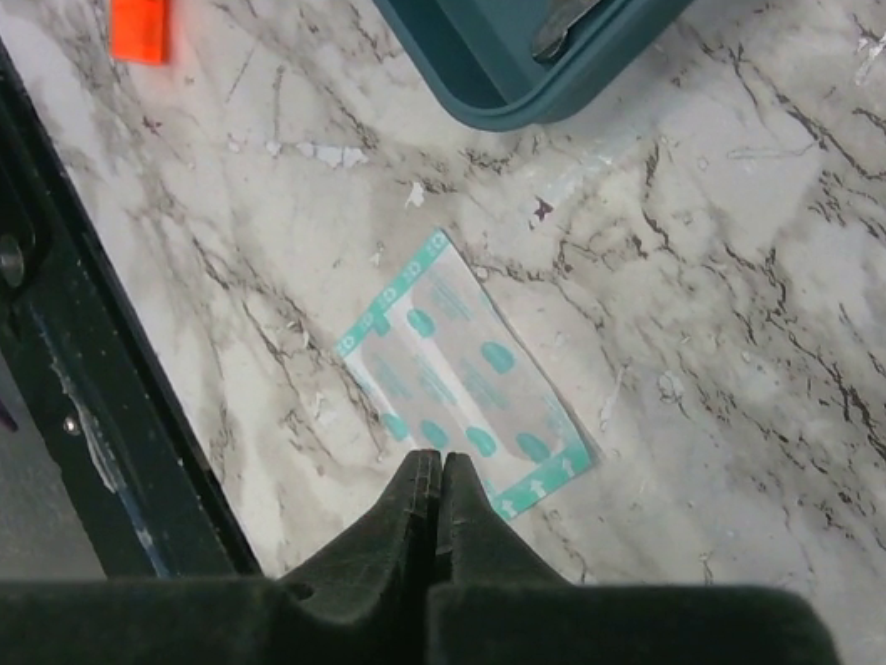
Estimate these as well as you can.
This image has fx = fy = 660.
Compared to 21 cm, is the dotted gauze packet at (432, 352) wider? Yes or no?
No.
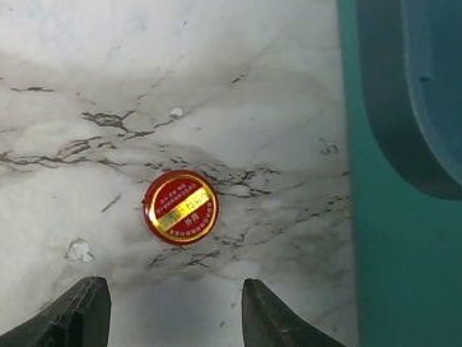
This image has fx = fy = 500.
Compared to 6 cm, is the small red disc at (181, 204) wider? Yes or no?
No.
